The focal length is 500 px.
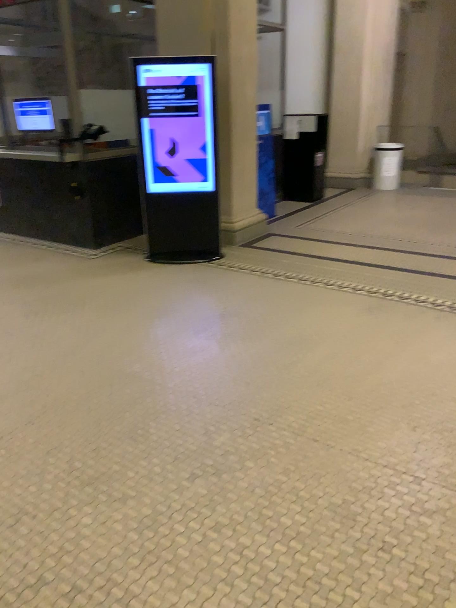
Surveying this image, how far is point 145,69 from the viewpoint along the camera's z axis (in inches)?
176

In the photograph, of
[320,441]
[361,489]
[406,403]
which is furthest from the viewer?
[406,403]

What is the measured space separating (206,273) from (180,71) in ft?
5.94

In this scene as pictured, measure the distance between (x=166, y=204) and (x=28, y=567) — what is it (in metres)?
3.57

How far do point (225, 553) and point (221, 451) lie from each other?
21.7 inches

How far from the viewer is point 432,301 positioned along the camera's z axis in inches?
151

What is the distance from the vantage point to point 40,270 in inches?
187

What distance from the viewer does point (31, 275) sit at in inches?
182

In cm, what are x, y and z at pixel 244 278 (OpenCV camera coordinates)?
(16, -17, 446)

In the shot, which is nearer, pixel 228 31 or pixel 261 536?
pixel 261 536

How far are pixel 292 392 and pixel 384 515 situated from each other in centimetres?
91

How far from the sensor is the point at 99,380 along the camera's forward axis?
2.87 m

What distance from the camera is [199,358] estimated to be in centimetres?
307

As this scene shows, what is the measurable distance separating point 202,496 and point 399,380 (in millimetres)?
1379

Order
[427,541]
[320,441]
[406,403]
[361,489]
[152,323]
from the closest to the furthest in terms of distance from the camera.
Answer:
[427,541]
[361,489]
[320,441]
[406,403]
[152,323]

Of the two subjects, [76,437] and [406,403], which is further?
[406,403]

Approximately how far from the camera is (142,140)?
4711mm

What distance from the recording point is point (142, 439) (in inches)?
92.3

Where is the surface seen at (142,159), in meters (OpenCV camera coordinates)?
(-0.80, -1.31, 4.79)

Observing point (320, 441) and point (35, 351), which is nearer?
point (320, 441)

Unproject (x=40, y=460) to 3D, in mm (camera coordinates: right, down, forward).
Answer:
(-819, 717, 2211)

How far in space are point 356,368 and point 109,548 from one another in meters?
1.72

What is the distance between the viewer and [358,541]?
1.78 metres
